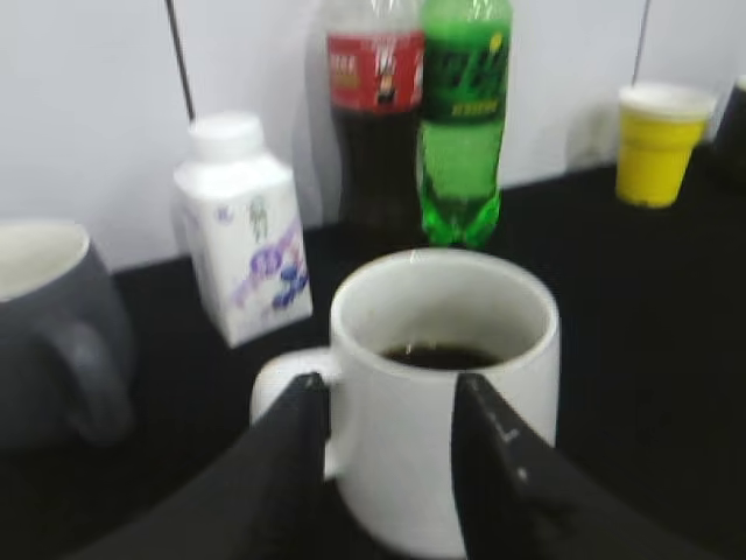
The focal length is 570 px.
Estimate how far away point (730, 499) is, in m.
0.226
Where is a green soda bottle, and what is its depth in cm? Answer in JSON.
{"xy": [467, 32], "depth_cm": 34.2}
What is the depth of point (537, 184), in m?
0.518
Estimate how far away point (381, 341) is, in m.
0.246
